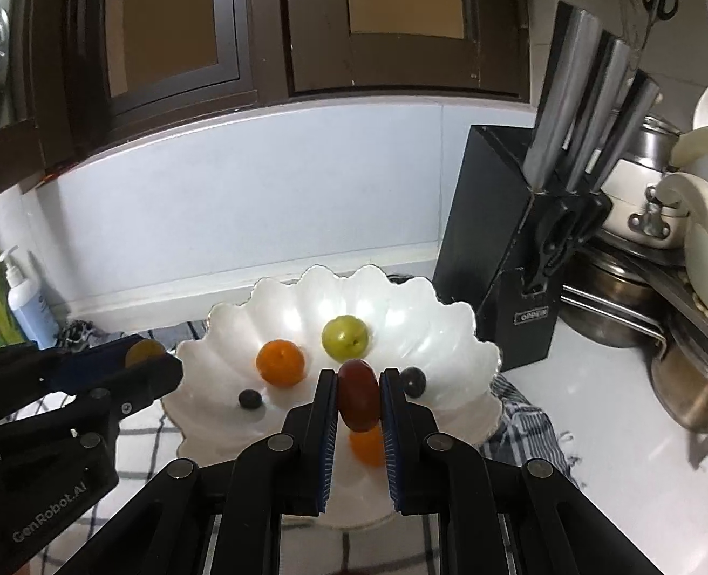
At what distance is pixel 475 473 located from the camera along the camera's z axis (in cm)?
6.1

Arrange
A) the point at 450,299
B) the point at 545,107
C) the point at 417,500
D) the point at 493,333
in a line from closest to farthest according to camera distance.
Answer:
1. the point at 417,500
2. the point at 545,107
3. the point at 493,333
4. the point at 450,299

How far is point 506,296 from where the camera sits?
10.96 inches

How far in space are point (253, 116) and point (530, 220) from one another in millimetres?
302

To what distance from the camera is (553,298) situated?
28.8cm

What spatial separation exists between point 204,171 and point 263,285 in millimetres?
153

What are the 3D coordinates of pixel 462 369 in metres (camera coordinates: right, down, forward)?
(0.096, 0.073, 0.280)

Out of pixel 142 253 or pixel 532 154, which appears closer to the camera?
pixel 532 154

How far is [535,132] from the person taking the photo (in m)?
0.18

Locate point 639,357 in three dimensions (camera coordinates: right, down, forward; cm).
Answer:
(36.3, 8.9, 30.0)

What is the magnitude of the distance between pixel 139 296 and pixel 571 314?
23.05 inches

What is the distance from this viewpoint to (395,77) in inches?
14.86

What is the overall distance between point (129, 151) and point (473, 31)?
0.49 metres

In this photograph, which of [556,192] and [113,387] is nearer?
[113,387]

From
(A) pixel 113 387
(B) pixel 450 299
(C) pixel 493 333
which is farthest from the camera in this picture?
(B) pixel 450 299

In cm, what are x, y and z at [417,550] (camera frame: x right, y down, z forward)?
(4.5, 19.1, 18.3)

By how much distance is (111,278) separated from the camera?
1.265 ft

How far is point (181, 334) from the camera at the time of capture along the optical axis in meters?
0.40

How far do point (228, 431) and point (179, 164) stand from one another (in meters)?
0.29

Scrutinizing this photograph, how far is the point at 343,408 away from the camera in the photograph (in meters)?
0.12

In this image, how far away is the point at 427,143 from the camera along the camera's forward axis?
14.63 inches

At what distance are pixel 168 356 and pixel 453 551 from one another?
13.6cm

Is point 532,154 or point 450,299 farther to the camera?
point 450,299
